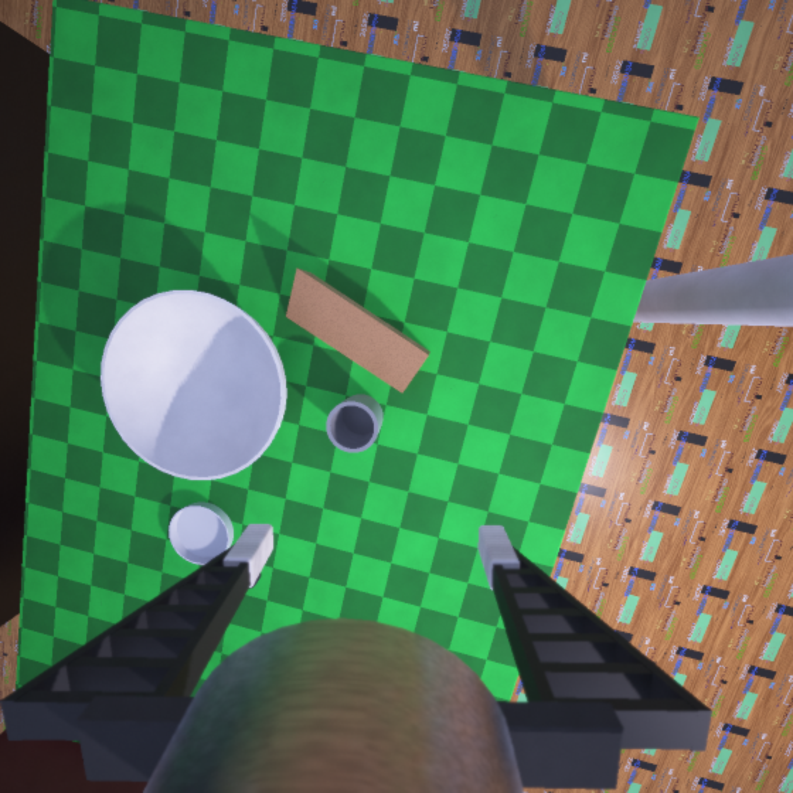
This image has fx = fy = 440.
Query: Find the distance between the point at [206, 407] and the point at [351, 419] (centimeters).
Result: 15.0
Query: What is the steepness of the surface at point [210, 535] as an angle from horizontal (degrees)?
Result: 0
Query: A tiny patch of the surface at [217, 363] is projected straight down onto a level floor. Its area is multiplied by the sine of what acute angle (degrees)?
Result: 90
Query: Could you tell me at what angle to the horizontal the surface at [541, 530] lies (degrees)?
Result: 0
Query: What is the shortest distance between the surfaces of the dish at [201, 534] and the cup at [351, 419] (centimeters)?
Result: 16.1
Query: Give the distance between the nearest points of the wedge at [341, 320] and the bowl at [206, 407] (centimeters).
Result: 3.3
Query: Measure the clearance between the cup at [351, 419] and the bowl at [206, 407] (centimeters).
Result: 3.8
